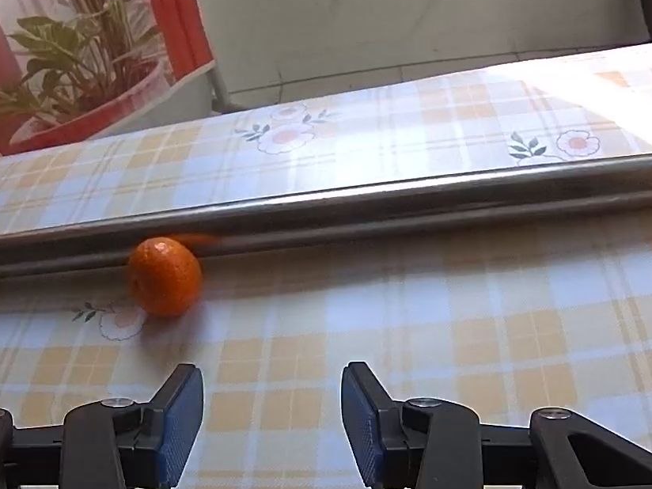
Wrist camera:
Question: Set the gripper width for the orange seen at 164,275: how wide is it? A rough figure will do.
Answer: Roughly 4 centimetres.

